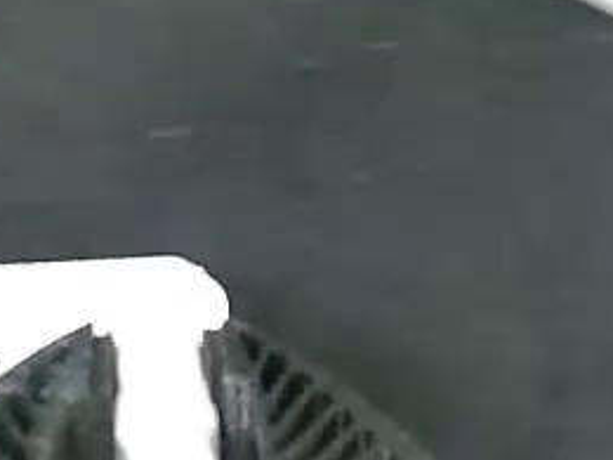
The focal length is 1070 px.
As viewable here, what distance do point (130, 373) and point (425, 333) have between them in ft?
0.164

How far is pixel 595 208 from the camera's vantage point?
0.164 m

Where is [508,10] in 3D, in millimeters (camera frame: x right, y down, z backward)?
(28, -31, -153)

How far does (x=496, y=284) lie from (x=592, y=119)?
0.028 metres

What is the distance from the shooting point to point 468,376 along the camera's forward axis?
6.35 inches

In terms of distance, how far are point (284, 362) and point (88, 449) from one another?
0.081 ft

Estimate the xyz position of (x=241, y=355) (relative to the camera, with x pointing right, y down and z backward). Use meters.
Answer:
(-0.008, 0.015, -0.124)

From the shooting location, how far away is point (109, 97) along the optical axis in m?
0.136

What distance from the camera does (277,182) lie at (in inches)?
5.76

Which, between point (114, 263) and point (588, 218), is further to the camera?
point (588, 218)

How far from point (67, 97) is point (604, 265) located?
0.085 m

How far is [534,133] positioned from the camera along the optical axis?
0.158 m

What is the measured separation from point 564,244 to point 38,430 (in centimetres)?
8.8

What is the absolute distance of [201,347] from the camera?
0.129 m

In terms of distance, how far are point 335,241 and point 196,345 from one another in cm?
3.0

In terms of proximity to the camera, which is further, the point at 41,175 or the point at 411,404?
the point at 411,404

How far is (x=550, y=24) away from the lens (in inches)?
6.14

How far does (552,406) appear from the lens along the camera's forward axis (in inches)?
6.58

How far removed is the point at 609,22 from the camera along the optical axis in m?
0.159

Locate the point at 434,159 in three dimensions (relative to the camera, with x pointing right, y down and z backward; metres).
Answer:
(0.018, -0.010, -0.154)
